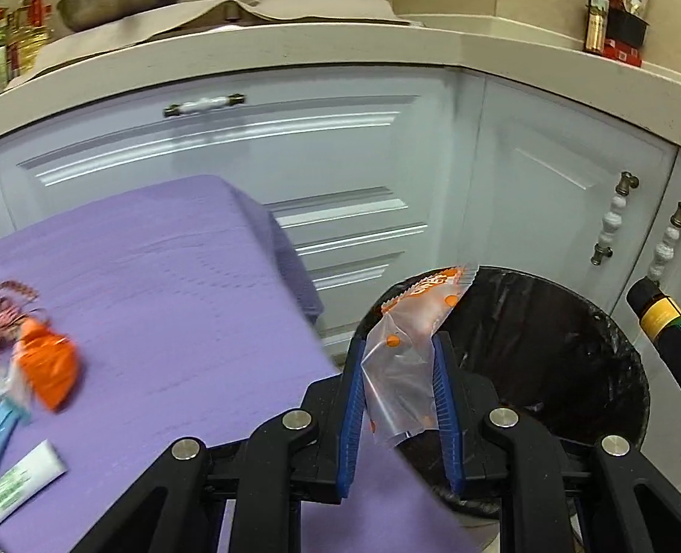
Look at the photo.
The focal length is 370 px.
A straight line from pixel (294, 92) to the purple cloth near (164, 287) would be 36.6 cm long.
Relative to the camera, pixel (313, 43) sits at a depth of 43.9 cm.
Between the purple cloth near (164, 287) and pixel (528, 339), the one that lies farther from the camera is pixel (528, 339).
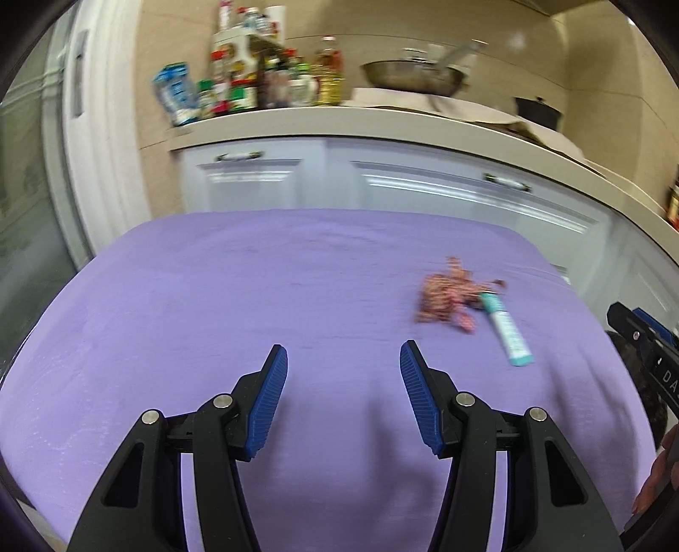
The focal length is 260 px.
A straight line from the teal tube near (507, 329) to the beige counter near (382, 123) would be 42.3 cm long.
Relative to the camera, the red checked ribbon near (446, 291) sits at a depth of 21.7 cm.
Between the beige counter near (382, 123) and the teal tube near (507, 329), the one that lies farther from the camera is the beige counter.
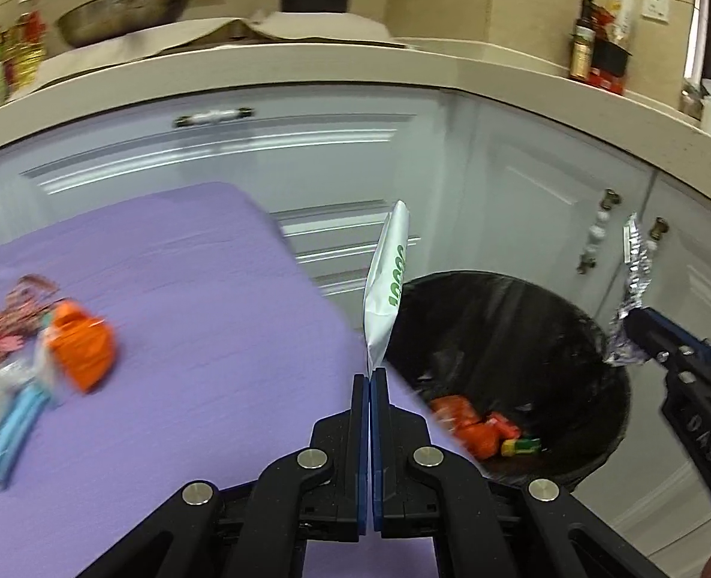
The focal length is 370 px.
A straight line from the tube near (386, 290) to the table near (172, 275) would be 20.5 cm long.
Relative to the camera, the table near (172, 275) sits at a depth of 26.8 cm.
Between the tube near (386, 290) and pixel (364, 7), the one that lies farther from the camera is pixel (364, 7).
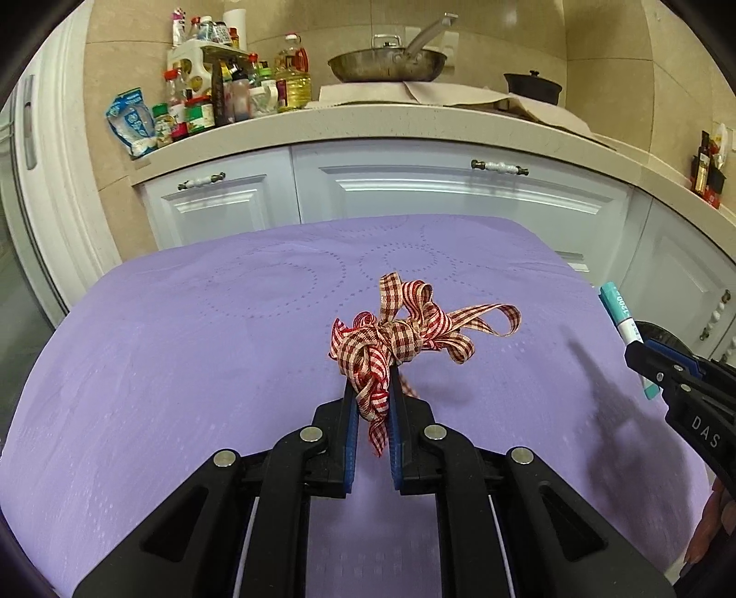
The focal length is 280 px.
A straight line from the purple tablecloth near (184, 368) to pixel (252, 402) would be 7.9 cm long.
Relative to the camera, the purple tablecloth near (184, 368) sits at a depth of 19.8 cm.
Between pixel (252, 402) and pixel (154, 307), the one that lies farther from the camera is pixel (154, 307).
